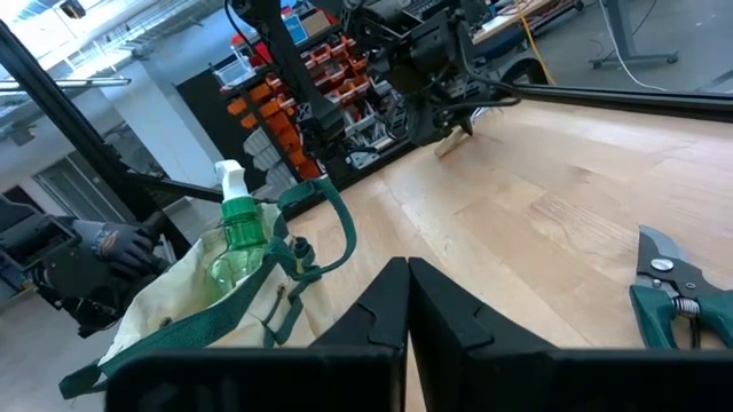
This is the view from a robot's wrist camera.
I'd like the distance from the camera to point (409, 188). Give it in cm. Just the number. 60.2
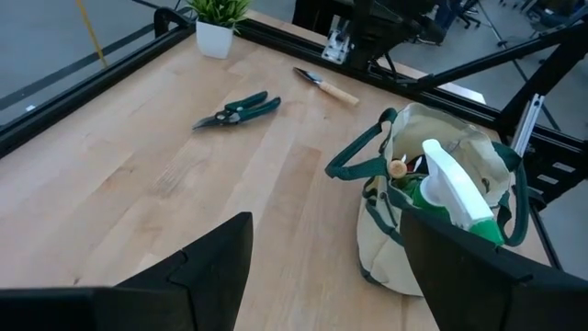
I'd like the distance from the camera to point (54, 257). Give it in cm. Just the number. 29.1
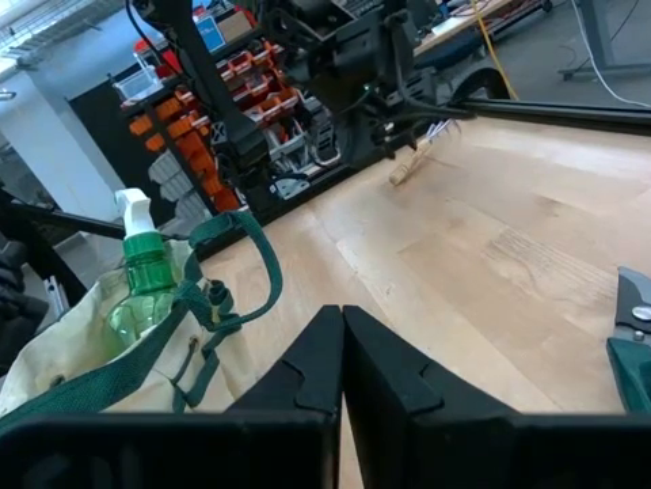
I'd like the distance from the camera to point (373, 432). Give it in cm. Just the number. 7.4
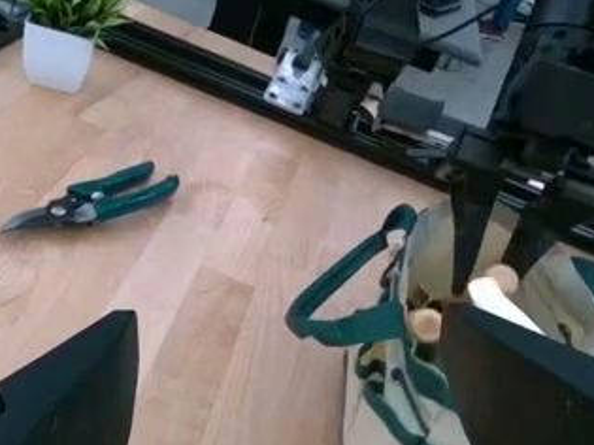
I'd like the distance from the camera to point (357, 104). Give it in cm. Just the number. 73.5
